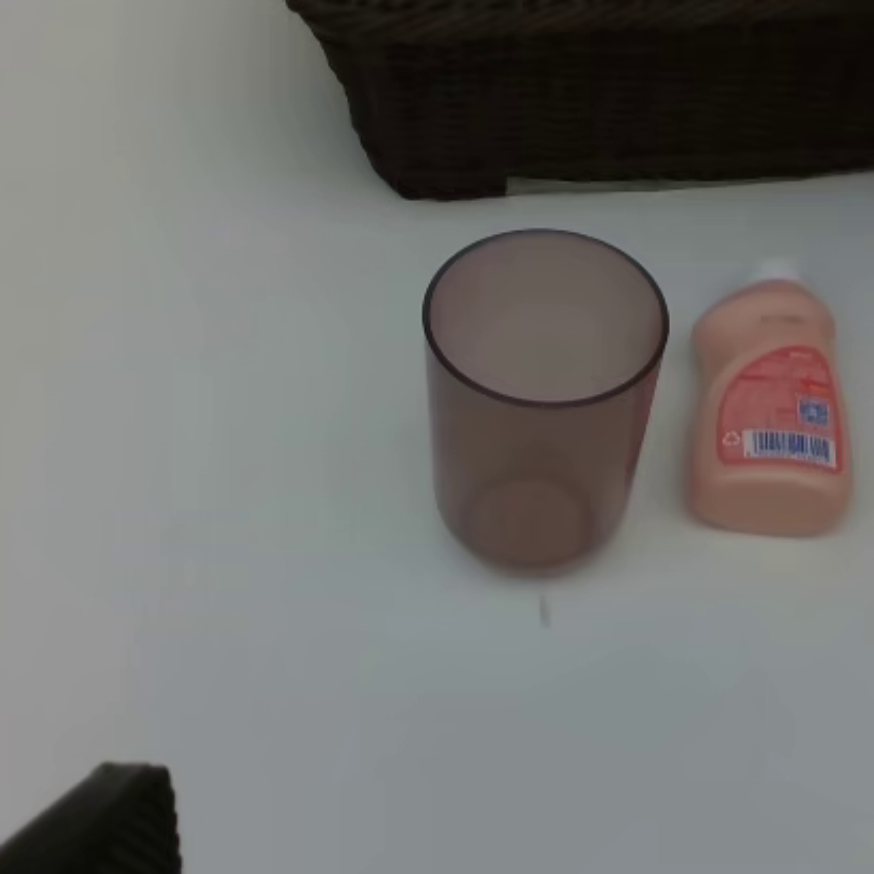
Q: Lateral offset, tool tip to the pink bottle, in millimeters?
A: Right by 75 mm.
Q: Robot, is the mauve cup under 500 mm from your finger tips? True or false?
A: True.
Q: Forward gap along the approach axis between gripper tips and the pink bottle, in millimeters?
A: 282 mm.
